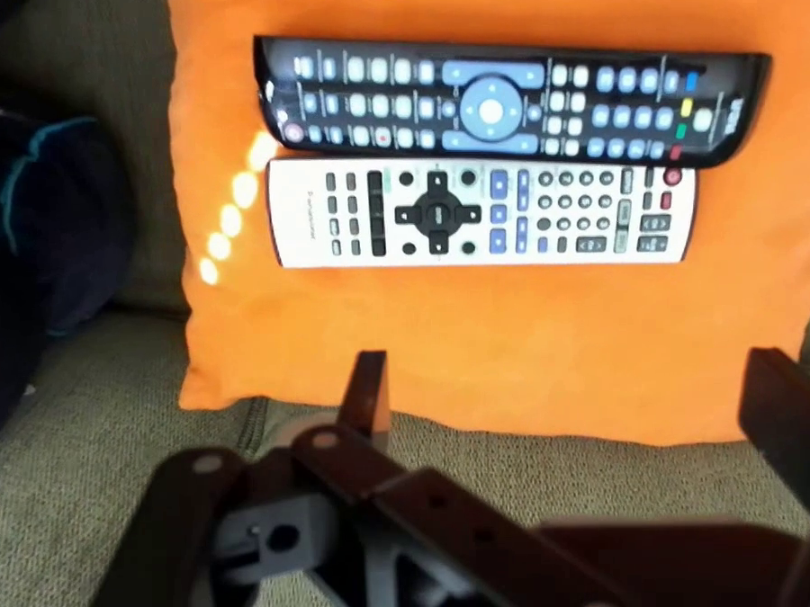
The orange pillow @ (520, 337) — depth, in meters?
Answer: 0.347 m.
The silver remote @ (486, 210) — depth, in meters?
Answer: 0.309 m.
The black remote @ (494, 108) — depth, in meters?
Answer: 0.279 m.
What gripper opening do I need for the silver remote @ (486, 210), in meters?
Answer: 0.051 m or so.
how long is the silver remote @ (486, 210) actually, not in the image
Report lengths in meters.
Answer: close to 0.198 m
